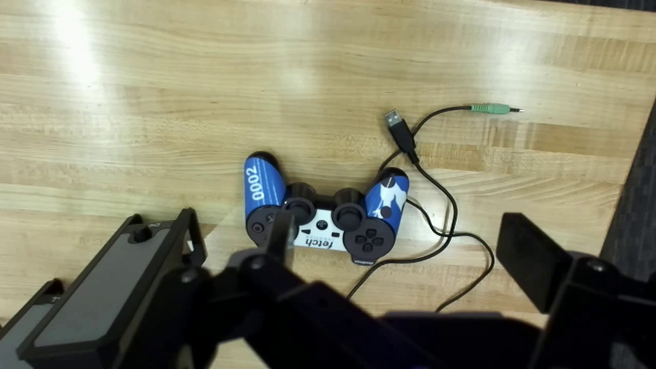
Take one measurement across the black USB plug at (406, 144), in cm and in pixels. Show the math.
True size ~ 5.6 cm
Edge pixels: (390, 111), (416, 163)
Size in the image = sqrt((416 - 390)**2 + (163 - 111)**2) = 58 px
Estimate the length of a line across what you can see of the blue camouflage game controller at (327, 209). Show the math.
True size ~ 14.0 cm
Edge pixels: (245, 199), (400, 218)
Size in the image = sqrt((400 - 245)**2 + (218 - 199)**2) = 156 px
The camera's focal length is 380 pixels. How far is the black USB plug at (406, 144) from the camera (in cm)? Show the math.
Distance from the camera = focal length * true size / size in the image = 380 * 5.6 / 58 = 36.7 cm
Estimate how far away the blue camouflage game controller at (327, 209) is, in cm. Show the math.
Distance from the camera = focal length * true size / size in the image = 380 * 14.0 / 156 = 34.1 cm
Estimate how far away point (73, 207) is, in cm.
37.5
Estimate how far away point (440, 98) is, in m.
0.350
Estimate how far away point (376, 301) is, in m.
0.419
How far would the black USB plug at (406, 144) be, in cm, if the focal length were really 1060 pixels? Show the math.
Distance from the camera = focal length * true size / size in the image = 1060 * 5.6 / 58 = 102.3 cm
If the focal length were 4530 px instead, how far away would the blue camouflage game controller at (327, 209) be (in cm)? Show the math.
Distance from the camera = focal length * true size / size in the image = 4530 * 14.0 / 156 = 406.5 cm
